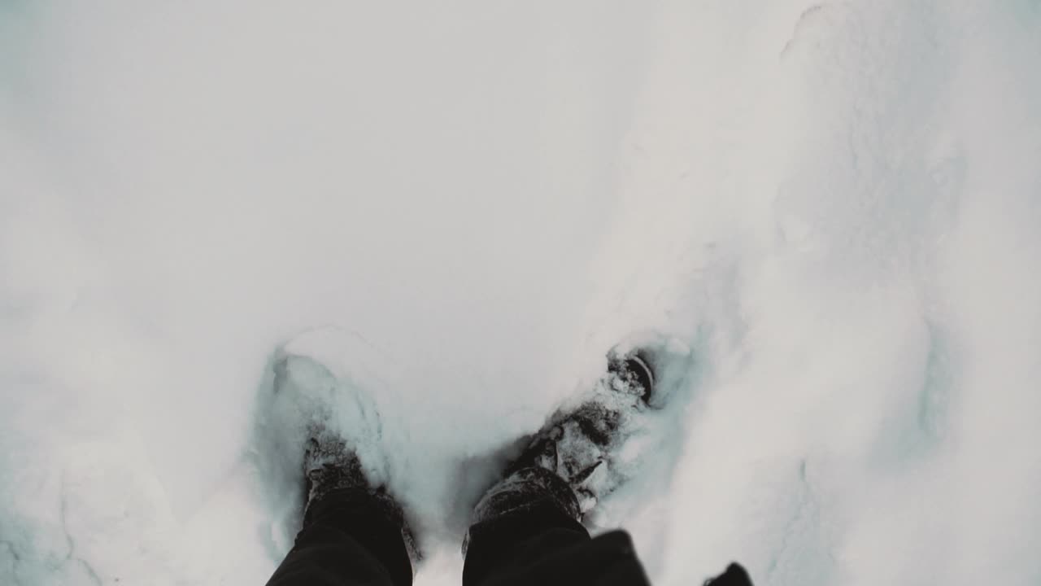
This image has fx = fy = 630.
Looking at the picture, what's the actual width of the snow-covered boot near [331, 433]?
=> Roughly 130mm.
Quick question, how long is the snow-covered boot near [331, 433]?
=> Roughly 280mm at its longest.
